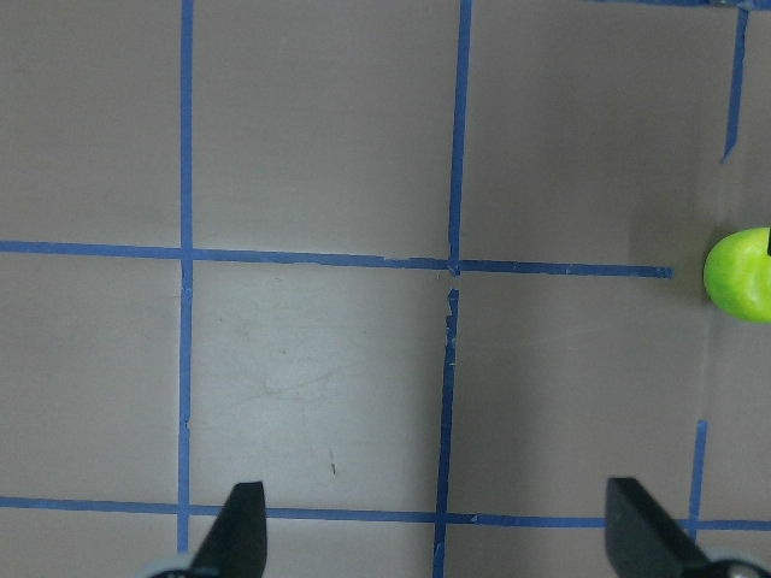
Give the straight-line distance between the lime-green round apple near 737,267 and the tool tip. Approximately 40.5 cm.
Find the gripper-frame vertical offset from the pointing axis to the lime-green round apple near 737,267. 4.3 cm up.
